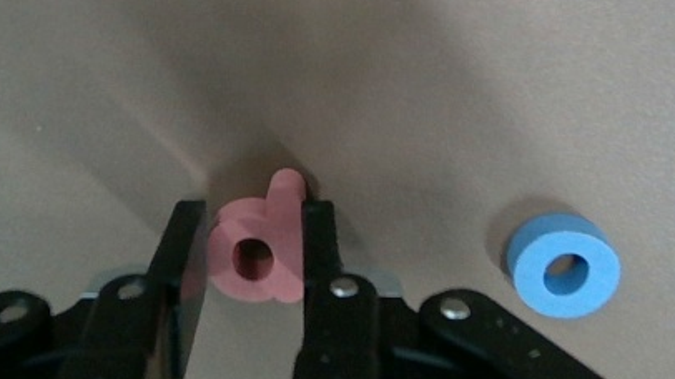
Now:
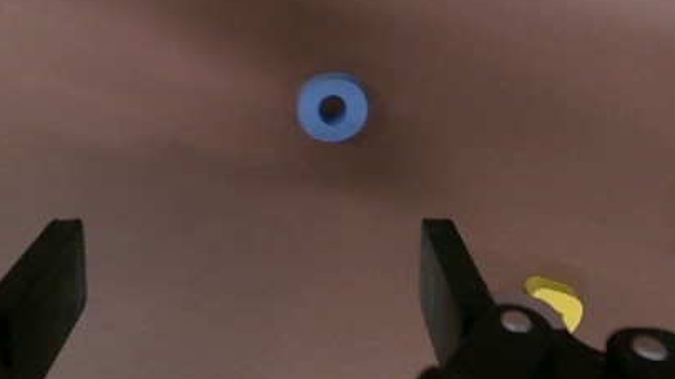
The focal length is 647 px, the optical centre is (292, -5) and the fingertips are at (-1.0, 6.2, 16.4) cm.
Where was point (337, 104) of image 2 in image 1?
[575, 266]
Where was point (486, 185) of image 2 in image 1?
out of view
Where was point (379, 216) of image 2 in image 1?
out of view
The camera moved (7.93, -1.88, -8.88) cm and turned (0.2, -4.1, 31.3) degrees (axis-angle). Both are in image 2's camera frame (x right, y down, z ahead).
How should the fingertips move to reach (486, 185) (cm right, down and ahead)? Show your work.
Same point in image 1: out of view, so can't triangulate
Depth by eye ≈ 25.1 cm
Right of the camera = (x - centre x) × depth / focal length = (486 - 292) × 25.1 / 647 = 7.5 cm
Down from the camera = (y - centre y) × depth / focal length = (185 - (-5)) × 25.1 / 647 = 7.4 cm
Offset = (right, down, depth) - fingertips = (7.5, 7.4, 25.1) - (-1.0, 6.2, 16.4) = (8.5, 1.2, 8.7) cm
Between the fingers? no
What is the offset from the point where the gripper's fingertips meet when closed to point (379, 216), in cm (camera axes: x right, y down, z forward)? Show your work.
Same point in image 1: out of view, so can't triangulate
Depth by eye ≈ 25.3 cm
Right of the camera = (x - centre x) × depth / focal length = (379 - 292) × 25.3 / 647 = 3.4 cm
Down from the camera = (y - centre y) × depth / focal length = (216 - (-5)) × 25.3 / 647 = 8.6 cm
Offset = (right, down, depth) - fingertips = (3.4, 8.6, 25.3) - (-1.0, 6.2, 16.4) = (4.4, 2.4, 8.9) cm
Between the fingers? no
